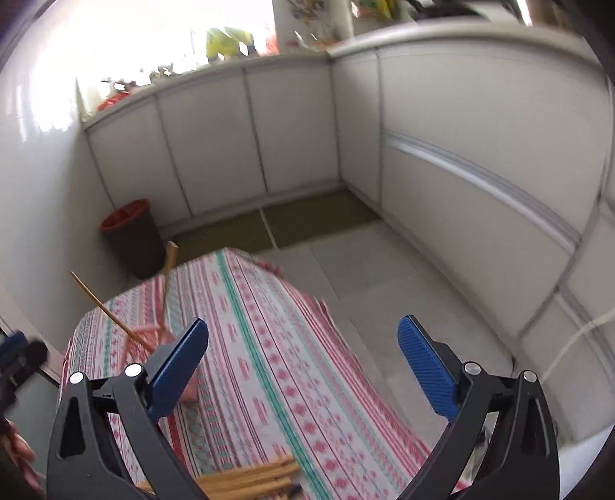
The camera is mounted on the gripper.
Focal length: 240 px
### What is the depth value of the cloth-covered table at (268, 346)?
I'd say 13.1 in.

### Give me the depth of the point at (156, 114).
About 28.9 in.

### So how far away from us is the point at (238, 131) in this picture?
Depth: 36.1 in.

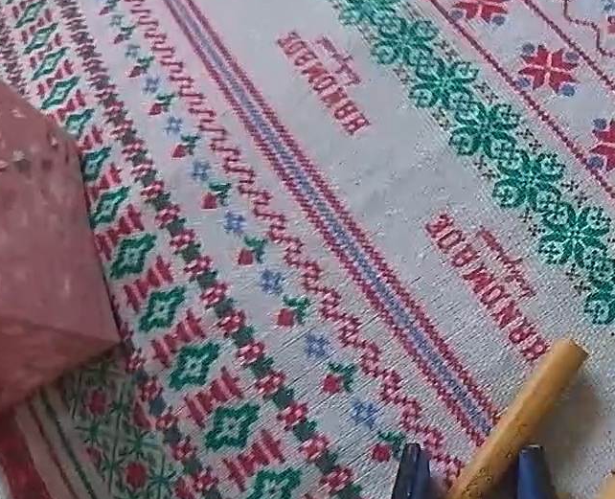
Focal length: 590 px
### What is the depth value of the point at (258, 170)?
I'd say 5.9 in.

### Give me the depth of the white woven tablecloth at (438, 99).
About 5.6 in.

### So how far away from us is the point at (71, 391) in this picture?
Depth: 5.9 in.

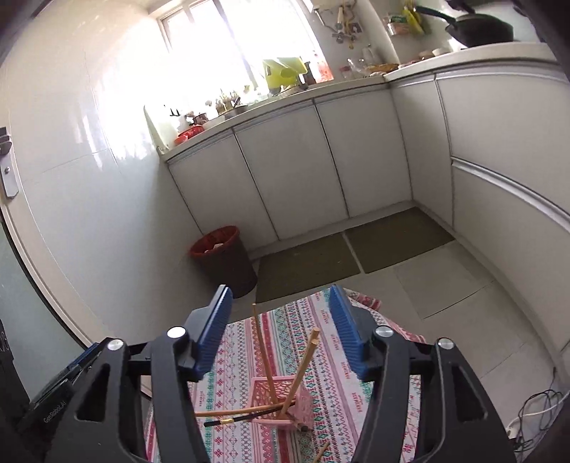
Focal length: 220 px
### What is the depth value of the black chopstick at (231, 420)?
I'd say 7.8 in.

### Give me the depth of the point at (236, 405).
About 12.8 in.

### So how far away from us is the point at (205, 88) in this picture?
Depth: 50.2 in.

